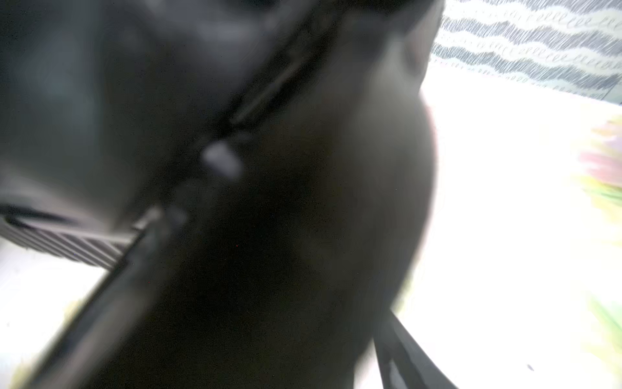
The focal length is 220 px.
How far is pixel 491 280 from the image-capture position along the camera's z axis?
0.19 meters

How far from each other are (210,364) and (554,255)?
0.29 metres

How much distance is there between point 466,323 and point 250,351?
0.18m

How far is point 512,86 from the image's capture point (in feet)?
1.43

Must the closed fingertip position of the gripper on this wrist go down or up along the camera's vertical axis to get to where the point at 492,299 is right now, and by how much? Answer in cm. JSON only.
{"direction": "down", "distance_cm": 3.4}

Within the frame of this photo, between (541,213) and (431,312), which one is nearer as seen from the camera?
(431,312)

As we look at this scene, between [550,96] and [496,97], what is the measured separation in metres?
0.10

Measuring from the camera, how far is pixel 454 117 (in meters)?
0.37

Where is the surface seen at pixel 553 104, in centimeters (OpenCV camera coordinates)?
(43.1, -14.0, 38.1)

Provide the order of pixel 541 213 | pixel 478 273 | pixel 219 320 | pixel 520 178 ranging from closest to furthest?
pixel 219 320 < pixel 478 273 < pixel 541 213 < pixel 520 178

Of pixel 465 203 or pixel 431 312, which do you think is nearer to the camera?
pixel 431 312

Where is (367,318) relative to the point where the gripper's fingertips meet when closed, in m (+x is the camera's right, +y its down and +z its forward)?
(0.023, -0.004, -0.011)

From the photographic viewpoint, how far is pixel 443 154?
306 millimetres

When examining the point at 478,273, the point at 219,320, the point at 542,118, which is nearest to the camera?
the point at 219,320

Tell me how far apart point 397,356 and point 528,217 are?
0.26 m

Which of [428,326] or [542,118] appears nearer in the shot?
[428,326]

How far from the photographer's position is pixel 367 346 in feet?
0.27

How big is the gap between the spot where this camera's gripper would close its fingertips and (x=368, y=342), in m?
0.03

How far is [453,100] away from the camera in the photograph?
1.342 feet

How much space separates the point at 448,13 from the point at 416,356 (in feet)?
2.25

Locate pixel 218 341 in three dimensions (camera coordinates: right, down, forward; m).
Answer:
(-0.027, 0.043, 0.066)

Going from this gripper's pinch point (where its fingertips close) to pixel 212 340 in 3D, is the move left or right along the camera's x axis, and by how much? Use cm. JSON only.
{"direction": "left", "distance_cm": 2.9}

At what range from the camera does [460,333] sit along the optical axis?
0.16 metres

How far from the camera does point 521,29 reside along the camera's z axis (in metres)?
0.44

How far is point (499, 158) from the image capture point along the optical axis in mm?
295

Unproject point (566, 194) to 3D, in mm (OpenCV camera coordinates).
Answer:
(294, 5, 247)

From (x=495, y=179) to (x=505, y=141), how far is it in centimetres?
9.5
